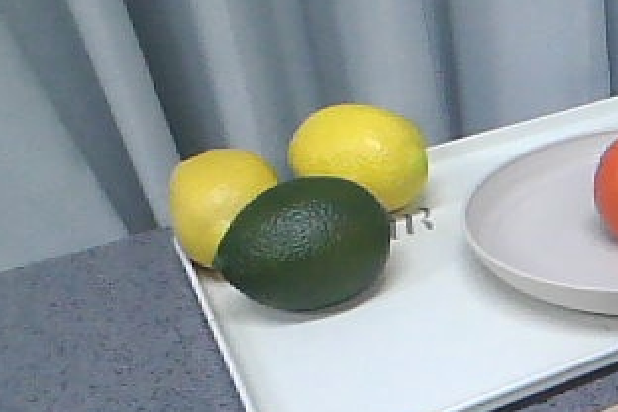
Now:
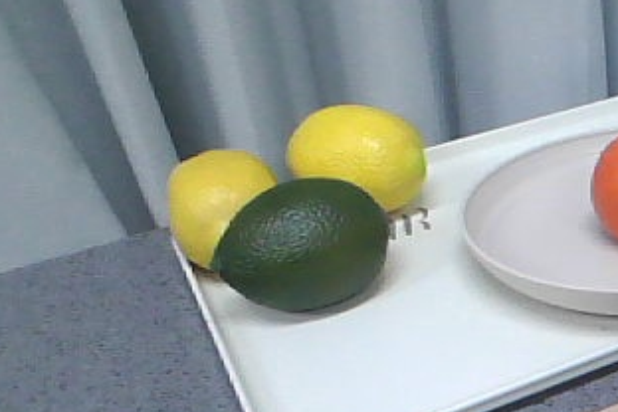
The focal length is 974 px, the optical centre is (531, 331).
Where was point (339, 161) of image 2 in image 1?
[341, 160]
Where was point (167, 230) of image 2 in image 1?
[169, 229]
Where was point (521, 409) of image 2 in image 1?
[524, 408]
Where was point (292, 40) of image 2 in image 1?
[293, 39]
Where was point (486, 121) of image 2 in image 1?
[487, 121]
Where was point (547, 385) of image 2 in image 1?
[550, 384]
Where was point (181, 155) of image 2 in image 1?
[182, 154]
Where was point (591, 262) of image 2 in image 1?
[593, 261]
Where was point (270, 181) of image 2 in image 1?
[272, 180]
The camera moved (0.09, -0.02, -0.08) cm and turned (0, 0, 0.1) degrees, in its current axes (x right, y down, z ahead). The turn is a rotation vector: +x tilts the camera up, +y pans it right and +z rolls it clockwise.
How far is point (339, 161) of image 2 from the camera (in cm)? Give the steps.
Same point in image 1: (341, 160)
Lens distortion: small
Without the rotation = (341, 160) rotated by (0, 0, -0.1) degrees = (341, 160)
Shift in x = 341 − 339 = 2 px, too small to triangulate
Depth ≈ 55.0 cm
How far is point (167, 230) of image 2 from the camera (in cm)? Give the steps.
Same point in image 1: (169, 229)
Lens distortion: small
Without the rotation = (169, 229) rotated by (0, 0, -0.1) degrees = (169, 230)
Shift in x = 169 − 167 = 2 px, too small to triangulate
Depth ≈ 60.4 cm
